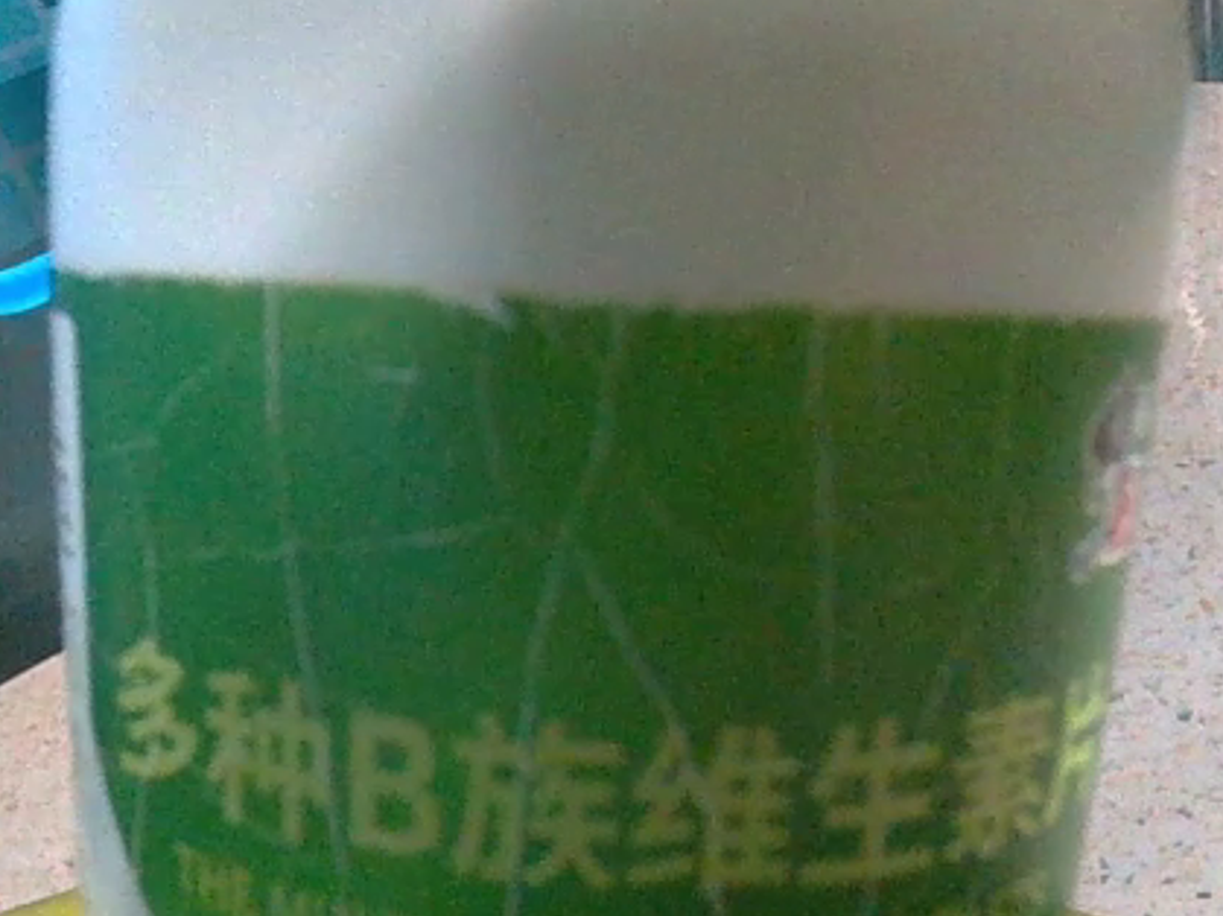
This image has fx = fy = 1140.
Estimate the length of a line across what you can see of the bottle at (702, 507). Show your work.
Actual span ~ 4.7 cm
Opposite edges: (65, 507), (1131, 507)
Span in the image = 1131 - 65 = 1066 px
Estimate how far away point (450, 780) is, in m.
0.047
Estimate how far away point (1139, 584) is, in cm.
33.2
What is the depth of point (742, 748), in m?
0.046
